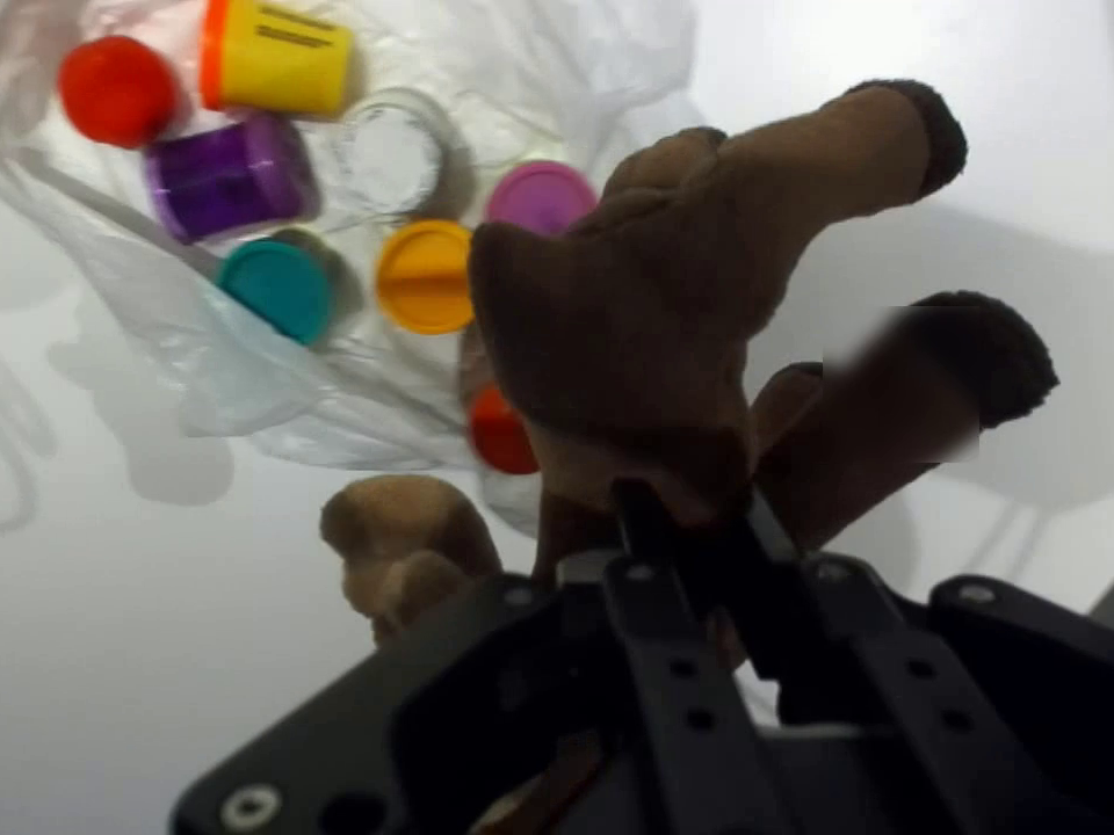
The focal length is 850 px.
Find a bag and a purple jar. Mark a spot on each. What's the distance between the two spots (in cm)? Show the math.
Bag: pixel (555, 73), depth ≈ 34.7 cm
Purple jar: pixel (224, 175), depth ≈ 36.6 cm
Gap in the image plane ≈ 14.6 cm
Depth gap = 36.6 - 34.7 = 1.9 cm
Straight-line distance = √(gap in the image plane² + depth gap²) = √(14.6² + 1.9²) = 14.7 cm
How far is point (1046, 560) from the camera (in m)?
0.494
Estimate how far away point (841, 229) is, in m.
0.428
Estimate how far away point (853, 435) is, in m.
0.156
